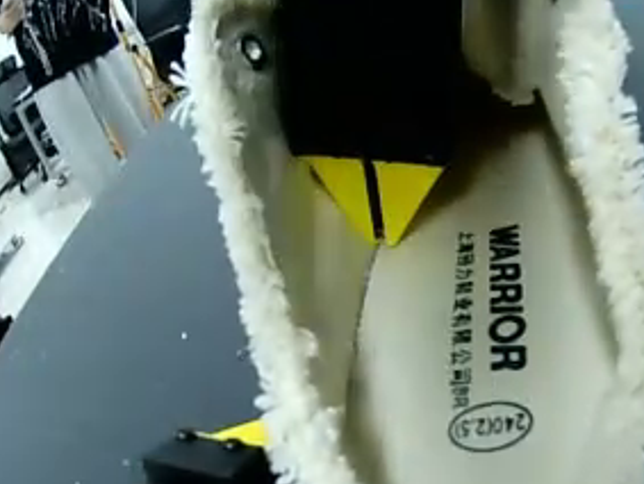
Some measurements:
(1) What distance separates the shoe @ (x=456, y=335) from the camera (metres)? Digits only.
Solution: 0.101
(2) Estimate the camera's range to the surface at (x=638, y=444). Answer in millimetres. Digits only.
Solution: 52
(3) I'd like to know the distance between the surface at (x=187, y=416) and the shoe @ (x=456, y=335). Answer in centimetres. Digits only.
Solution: 9.9
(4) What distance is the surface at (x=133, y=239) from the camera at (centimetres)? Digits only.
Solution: 26.0
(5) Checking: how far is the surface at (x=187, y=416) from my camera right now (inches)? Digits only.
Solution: 5.9
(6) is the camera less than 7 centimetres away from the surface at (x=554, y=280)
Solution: Nope
